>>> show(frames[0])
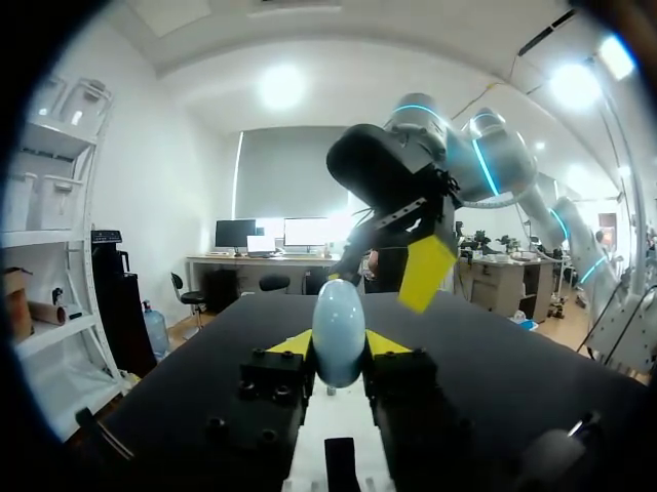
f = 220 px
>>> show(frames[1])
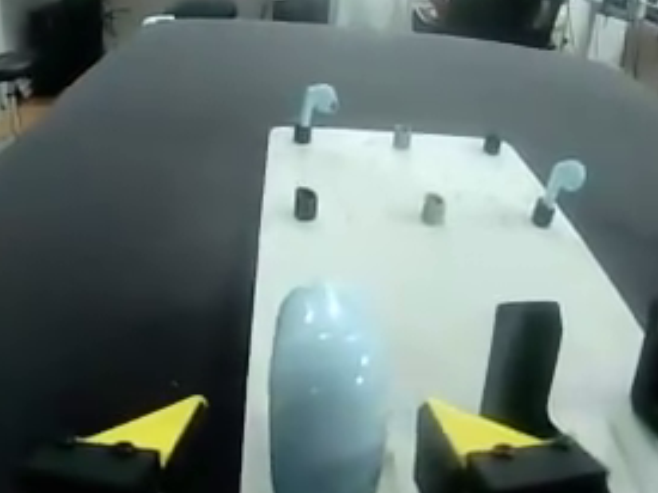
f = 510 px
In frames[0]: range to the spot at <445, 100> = 6 feet
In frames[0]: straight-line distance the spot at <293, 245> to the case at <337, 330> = 8 feet
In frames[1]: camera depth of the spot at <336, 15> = 6 feet
